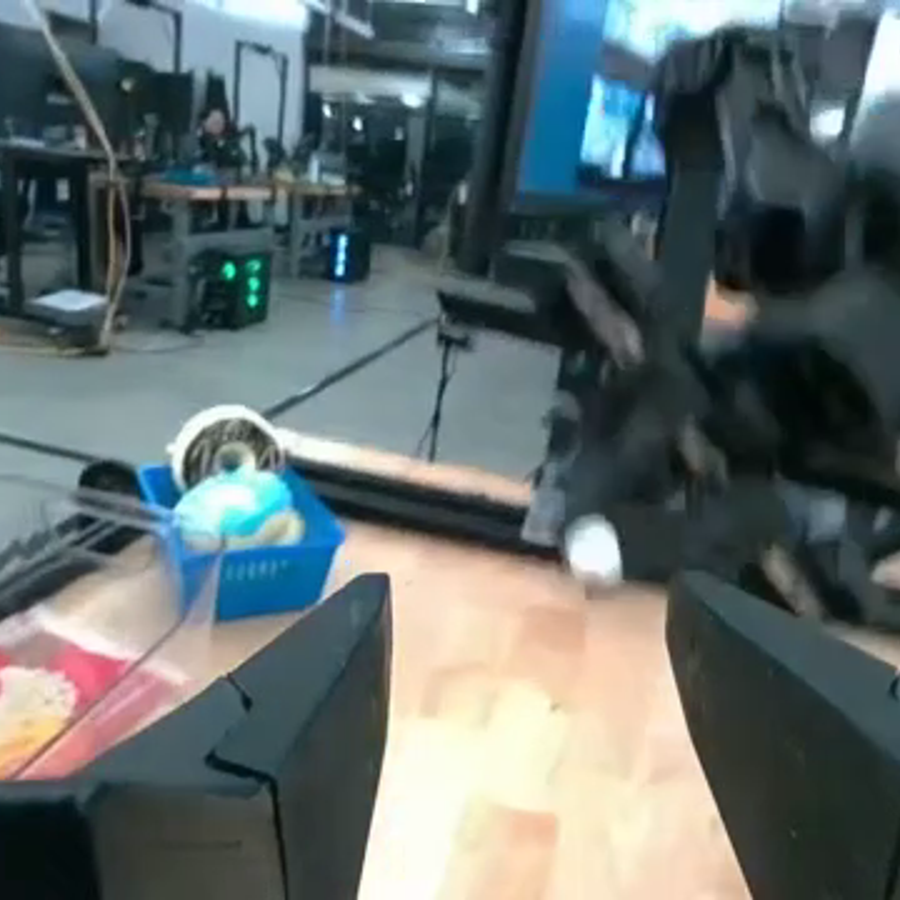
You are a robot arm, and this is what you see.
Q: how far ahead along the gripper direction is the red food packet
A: approximately 208 millimeters
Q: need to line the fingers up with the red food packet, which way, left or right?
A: left
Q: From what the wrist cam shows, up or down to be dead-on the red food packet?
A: down
